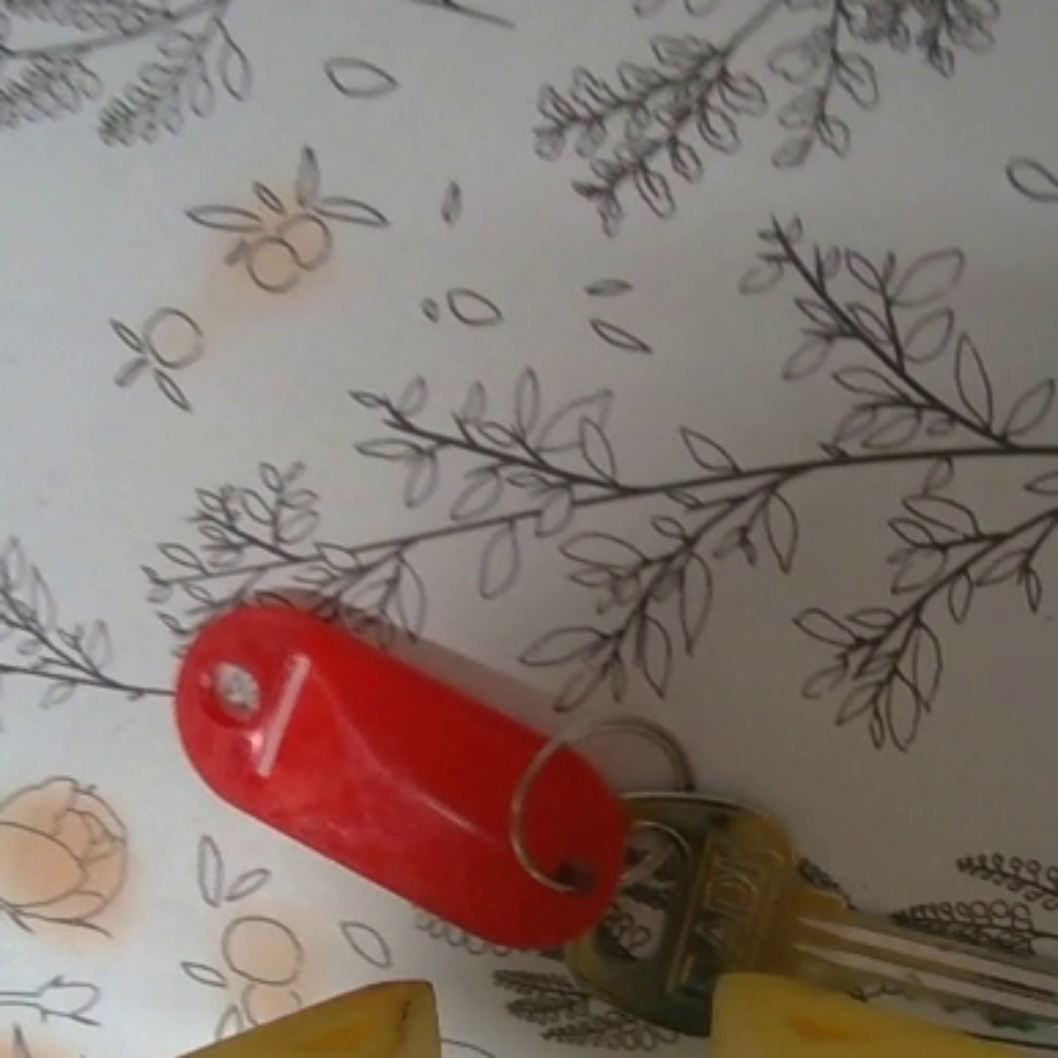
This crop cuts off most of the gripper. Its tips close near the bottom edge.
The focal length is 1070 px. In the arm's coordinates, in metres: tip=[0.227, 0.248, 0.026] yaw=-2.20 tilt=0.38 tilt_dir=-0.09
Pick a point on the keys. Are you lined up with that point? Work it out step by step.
Keys: at (396, 768)
Spot straight below the gripper: (601, 959)
Offset right in the image ≈ -0.019 m
Offset up in the image ≈ 0.021 m
Image right, in the arm's axes = (cos(yaw), sin(yaw)) = (cos(-2.20), sin(-2.20)) = (-0.589, -0.808)
Image up, in the arm's axes = (-sin(yaw), cos(yaw)) = (0.808, -0.589)
Move = offset right × image right + offset up × image up = -0.019 × (-0.589, -0.808) + 0.021 × (0.808, -0.589) = (0.028, 0.003) m
New position = tip + move = (0.227, 0.248) + (0.028, 0.003) = (0.255, 0.251) m
Length of the move = √(0.028² + 0.003²) = 0.028 m
Lined up (within 0.02 m)? 0.028 ≥ 0.02, so no
